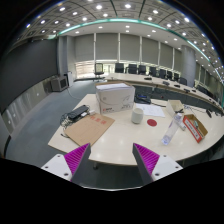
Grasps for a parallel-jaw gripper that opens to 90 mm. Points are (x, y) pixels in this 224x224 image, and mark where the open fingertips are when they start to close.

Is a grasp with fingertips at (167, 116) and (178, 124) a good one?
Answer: No

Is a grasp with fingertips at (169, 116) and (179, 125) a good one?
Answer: No

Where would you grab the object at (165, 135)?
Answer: [[172, 115], [182, 122]]

